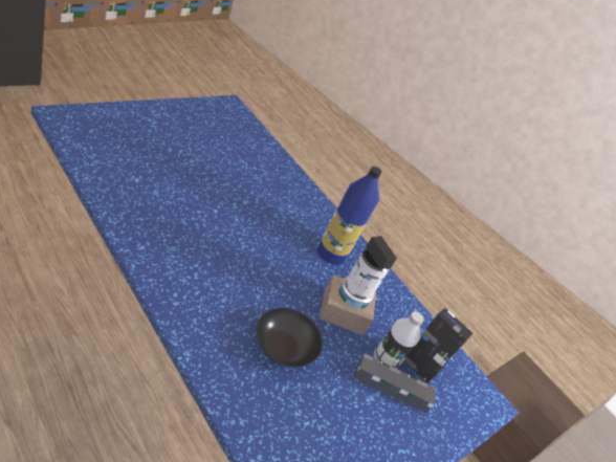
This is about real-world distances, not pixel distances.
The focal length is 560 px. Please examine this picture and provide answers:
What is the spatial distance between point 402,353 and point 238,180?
0.721 m

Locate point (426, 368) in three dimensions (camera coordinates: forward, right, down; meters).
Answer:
(1.362, 0.288, 0.332)

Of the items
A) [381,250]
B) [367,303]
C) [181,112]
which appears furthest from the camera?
[181,112]

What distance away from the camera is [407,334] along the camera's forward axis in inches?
50.68

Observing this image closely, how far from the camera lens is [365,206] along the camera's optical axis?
4.693 feet

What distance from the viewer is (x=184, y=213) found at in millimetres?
1513

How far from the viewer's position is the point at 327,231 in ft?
5.048

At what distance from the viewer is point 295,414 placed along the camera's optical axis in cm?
119.4

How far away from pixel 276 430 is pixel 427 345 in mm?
418

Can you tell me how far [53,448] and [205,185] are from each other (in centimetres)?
102.6

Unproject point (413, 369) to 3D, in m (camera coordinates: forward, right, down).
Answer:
(1.393, 0.260, 0.341)

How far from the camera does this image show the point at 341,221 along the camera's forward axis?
58.28 inches

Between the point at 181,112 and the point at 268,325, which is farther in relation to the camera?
the point at 181,112

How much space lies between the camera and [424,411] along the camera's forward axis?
1.310m

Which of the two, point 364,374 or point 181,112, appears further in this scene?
point 181,112

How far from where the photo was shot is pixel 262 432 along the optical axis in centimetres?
113.9

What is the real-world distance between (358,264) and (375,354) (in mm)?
231
